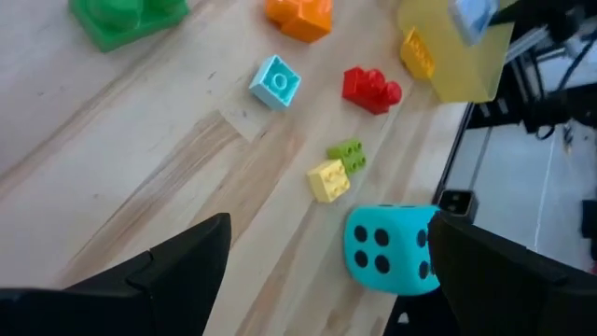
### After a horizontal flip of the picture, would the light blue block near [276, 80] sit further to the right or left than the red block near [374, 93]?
right

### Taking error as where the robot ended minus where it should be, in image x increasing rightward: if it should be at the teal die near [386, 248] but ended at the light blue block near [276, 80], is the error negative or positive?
negative

